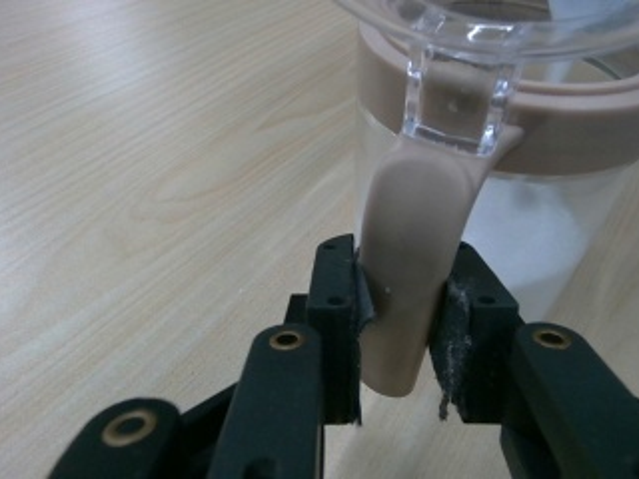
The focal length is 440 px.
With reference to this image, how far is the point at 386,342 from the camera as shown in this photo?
81mm

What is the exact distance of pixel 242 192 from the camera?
0.671 feet

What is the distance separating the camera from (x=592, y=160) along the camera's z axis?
8.3 cm

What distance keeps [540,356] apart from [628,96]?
0.176ft

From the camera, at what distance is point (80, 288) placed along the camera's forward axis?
0.17 m

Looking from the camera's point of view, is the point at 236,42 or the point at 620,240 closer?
the point at 620,240

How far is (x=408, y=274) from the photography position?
0.07 m

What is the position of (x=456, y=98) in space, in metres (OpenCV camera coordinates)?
(0.019, -0.020, 0.060)

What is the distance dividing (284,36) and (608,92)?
0.29 m

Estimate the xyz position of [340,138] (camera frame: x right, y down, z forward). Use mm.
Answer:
(12, -54, 232)

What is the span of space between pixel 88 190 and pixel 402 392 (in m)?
0.18

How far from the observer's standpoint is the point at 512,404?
0.232 feet

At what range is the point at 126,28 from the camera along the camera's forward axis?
1.116 feet

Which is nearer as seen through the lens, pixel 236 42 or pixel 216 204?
pixel 216 204

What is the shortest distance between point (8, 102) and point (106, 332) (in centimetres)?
19.0

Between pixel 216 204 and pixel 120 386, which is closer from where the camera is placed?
pixel 120 386

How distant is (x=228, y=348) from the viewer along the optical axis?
14.9 centimetres
